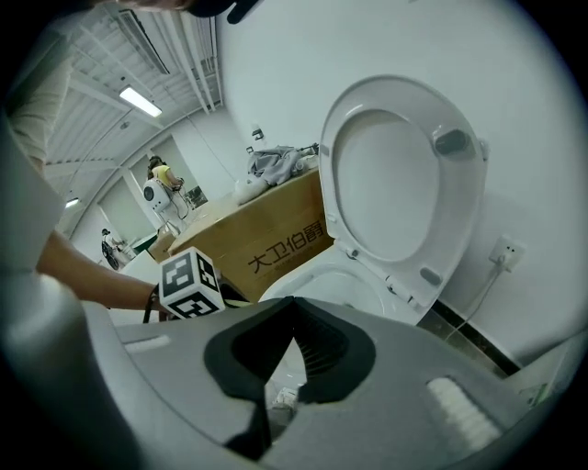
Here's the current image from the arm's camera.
**Report the point-to-point distance between point (360, 272) and point (361, 223). In centimetres, please. Digits only.**
15.4

**Report the point-to-point distance between point (213, 298) and point (194, 146). In centimetres, please. Digits only.**
385.6

**Report the point-to-point distance between point (239, 272) and point (367, 240). In centimetres, please. Digits only.**
46.7

**Which has the larger distance to the camera, point (367, 240) or point (194, 146)?**
point (194, 146)

**How far into the scene is point (280, 292), counting from the camera in centimetres? Digits only.**
43.8

